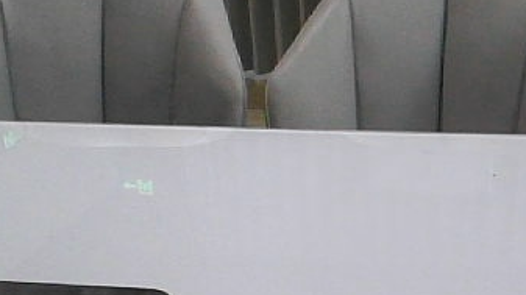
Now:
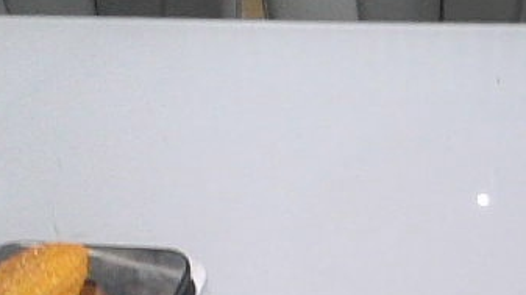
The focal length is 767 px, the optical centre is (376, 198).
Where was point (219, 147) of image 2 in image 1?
[212, 222]
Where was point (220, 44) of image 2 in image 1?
[222, 143]
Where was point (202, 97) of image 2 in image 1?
[199, 182]
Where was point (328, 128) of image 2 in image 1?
[323, 209]
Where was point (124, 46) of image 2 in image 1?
[127, 143]
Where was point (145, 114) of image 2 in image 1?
[142, 195]
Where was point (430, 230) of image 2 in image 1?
[424, 293]
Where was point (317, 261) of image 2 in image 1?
out of view
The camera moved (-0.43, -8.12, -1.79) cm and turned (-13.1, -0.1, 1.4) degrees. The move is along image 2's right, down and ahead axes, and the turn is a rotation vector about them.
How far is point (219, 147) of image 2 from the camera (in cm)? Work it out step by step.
In image 1: (212, 222)
Lens distortion: small
Without the rotation = (212, 222) rotated by (13.1, 0.1, -1.4) degrees = (209, 49)
Shift in y = 49 - 147 = -98 px
Pixels from centre = 49 - 198 = -149 px
Depth = (focal length * move down - pixels from centre * move ahead) / shift = (767 * (-8.12) - (-149) * (-1.79)) / (-98) = (-6228.04 - 266.71) / (-98) = -6494.75 / (-98) = 66.3 cm
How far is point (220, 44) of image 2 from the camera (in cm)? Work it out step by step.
In image 1: (222, 143)
Lens distortion: small
Without the rotation = (222, 143) rotated by (13.1, 0.1, -1.4) degrees = (213, -35)
Shift in y = -35 - 44 = -79 px
Pixels from centre = -35 - 198 = -233 px
Depth = (focal length * move down - pixels from centre * move ahead) / shift = (767 * (-8.12) - (-233) * (-1.79)) / (-79) = (-6228.04 - 417.07) / (-79) = -6645.11 / (-79) = 84.1 cm
